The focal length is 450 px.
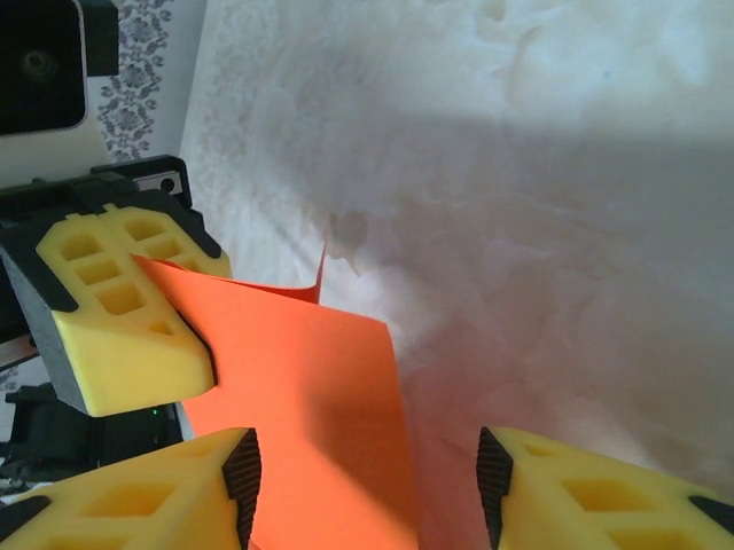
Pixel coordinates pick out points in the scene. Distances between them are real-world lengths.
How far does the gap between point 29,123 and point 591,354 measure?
0.17 m

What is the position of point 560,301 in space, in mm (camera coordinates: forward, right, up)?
(117, 50, -6)

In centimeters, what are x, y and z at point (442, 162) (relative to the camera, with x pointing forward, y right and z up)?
(16.2, 2.7, 4.2)

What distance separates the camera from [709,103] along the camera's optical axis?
0.09 metres

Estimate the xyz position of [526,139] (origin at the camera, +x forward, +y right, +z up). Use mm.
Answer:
(131, 47, 41)

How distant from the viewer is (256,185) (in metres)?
0.33

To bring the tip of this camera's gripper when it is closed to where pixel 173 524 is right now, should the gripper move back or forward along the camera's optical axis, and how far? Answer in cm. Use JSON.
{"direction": "back", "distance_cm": 3.4}

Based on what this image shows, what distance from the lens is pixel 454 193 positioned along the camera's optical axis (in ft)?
0.51

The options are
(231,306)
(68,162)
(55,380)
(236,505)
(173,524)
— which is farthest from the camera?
(68,162)

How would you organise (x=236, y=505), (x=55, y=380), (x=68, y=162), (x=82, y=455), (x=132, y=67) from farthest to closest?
(x=132, y=67)
(x=82, y=455)
(x=68, y=162)
(x=55, y=380)
(x=236, y=505)

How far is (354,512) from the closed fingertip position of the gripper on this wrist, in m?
0.02

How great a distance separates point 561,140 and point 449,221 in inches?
1.80

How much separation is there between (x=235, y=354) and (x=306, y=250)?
0.14 meters

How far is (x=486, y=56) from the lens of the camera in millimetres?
149

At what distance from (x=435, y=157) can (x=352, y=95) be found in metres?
0.08

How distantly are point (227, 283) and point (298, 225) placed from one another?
0.17 meters

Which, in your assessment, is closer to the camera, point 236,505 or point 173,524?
point 173,524

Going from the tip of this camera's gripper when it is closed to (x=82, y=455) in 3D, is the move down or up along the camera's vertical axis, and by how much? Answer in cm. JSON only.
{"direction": "down", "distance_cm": 13.0}

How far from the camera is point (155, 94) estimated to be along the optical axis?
0.62 meters

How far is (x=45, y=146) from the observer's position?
15.2 centimetres

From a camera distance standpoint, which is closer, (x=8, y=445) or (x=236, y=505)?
(x=236, y=505)

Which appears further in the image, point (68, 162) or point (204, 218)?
point (204, 218)

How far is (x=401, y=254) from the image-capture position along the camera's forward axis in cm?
17.6

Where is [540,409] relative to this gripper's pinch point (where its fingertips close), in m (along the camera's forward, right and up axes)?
(0.026, 0.045, 0.001)

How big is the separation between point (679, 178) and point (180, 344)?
12.4 cm

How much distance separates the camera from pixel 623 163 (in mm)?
107

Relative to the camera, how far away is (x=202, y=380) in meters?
0.12
